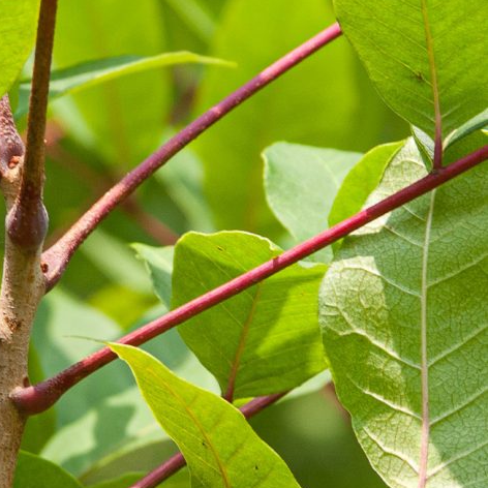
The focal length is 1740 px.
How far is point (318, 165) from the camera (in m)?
0.503
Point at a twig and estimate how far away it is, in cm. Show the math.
Pixel: (173, 148)
Endpoints: (43, 261), (338, 23)
Size in the image = sqrt((338 - 43)^2 + (261 - 23)^2) = 379 px
True size: about 9.3 cm
Depth = focal length * true size / size in the image = 1740 * 9.3 / 379 = 42.7 cm
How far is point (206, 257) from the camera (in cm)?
41.9
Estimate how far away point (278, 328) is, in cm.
43.3
